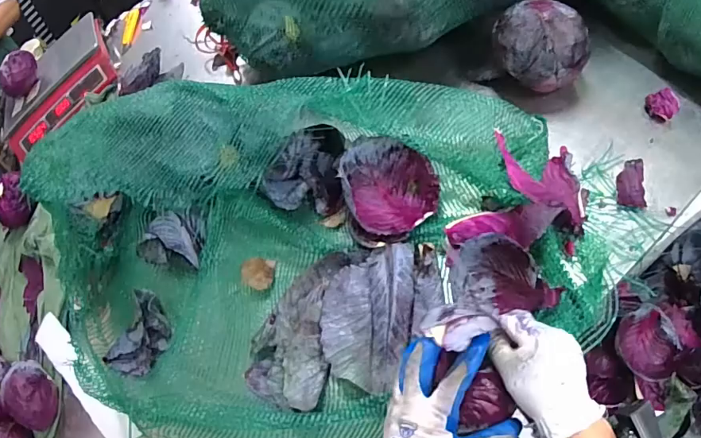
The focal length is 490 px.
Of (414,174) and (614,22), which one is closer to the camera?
(414,174)

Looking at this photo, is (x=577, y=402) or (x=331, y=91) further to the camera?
(x=331, y=91)

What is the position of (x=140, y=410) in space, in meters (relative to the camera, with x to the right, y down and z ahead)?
(-0.240, 0.190, 0.462)

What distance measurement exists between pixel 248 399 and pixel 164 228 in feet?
0.853

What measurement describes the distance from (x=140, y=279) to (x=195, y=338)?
0.186 metres

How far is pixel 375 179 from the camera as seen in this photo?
0.612m

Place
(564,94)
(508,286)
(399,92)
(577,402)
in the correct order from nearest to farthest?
(577,402) < (508,286) < (399,92) < (564,94)

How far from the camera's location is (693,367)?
59.3 centimetres

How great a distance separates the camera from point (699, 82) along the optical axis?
1.962 feet

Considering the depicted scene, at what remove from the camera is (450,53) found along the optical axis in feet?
2.341

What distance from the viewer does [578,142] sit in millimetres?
590

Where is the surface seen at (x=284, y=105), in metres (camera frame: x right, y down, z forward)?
(-0.083, -0.132, 0.566)

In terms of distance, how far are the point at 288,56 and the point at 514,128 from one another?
0.368 meters

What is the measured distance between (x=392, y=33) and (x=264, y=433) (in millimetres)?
511

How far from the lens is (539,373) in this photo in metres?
0.345

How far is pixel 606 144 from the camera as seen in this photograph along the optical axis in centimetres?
57.4

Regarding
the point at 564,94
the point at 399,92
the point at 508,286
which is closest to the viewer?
the point at 508,286

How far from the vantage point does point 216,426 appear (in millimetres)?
456

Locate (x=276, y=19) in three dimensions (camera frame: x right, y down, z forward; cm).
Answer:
(-12.7, -29.3, 68.8)

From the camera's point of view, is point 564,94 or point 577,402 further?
point 564,94

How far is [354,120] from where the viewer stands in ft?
1.896

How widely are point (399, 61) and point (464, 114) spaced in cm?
20.9

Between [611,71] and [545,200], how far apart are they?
0.962ft
